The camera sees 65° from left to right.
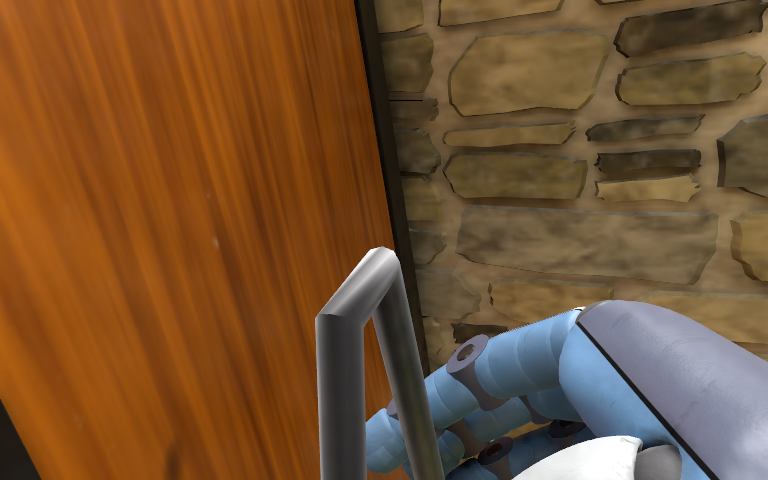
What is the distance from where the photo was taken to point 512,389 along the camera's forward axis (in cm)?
13.5

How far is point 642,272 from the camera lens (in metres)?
0.619

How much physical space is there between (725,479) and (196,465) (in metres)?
0.336

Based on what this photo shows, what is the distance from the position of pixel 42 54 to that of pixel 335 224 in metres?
0.287

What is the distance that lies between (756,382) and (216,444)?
13.48 inches

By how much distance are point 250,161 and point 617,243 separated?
0.393 metres

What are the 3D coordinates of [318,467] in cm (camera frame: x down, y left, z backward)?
(18.3, 5.3, -48.9)

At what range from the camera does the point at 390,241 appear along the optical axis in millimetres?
638

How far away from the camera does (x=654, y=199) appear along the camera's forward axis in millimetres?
587

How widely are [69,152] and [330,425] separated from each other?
0.737ft

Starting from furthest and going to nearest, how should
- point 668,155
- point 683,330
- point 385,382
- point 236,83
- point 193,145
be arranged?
point 385,382 → point 668,155 → point 236,83 → point 193,145 → point 683,330

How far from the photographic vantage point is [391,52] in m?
0.607

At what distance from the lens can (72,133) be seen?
27.0 cm

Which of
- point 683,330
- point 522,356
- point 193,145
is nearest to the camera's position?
point 683,330

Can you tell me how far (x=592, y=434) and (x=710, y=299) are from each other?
534 mm

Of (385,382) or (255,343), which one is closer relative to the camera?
(255,343)

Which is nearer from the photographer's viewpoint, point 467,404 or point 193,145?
point 467,404

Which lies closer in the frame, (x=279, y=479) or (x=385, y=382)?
(x=279, y=479)

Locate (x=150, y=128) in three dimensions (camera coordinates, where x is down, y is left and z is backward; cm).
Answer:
(-5.8, 12.1, -31.4)

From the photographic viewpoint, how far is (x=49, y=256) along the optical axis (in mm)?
259

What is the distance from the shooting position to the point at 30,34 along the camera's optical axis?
251 millimetres

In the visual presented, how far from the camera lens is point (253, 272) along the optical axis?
402 mm

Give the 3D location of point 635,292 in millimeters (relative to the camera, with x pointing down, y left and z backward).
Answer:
(55, -263, -634)
